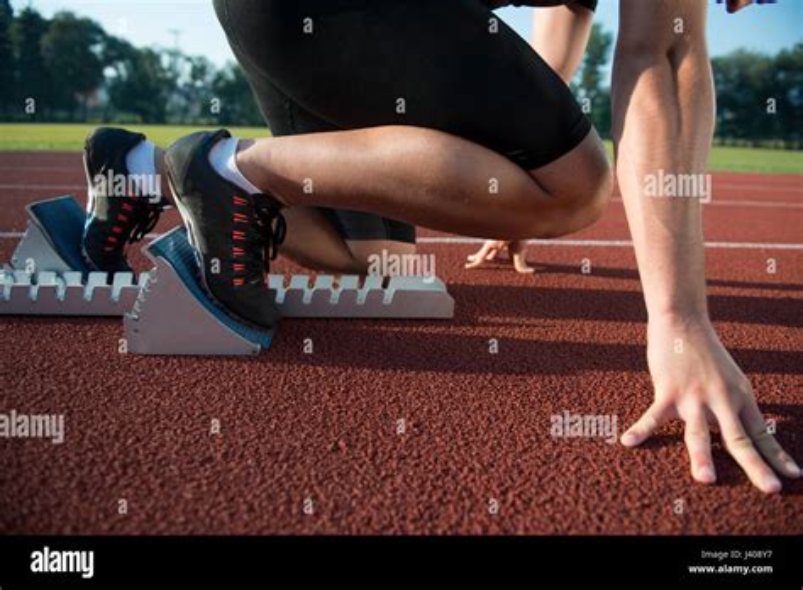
The true length of the black running shoe @ (227, 229), not its pixel size, is 0.27 meters.
